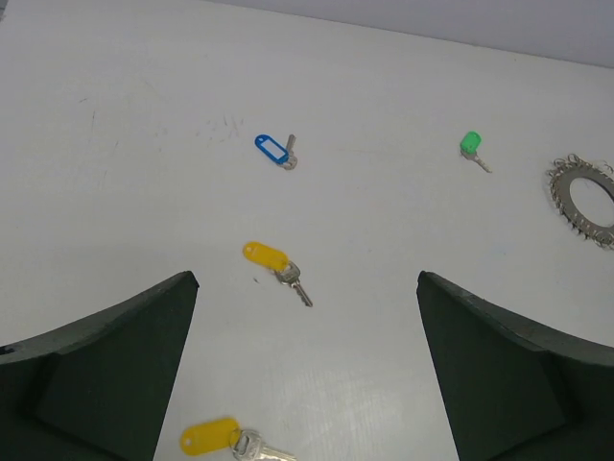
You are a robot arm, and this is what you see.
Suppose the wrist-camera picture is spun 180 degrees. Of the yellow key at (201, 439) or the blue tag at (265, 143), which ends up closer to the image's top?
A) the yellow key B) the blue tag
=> A
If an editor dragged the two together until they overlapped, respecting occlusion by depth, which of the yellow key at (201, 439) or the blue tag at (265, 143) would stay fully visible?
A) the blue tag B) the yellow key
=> B
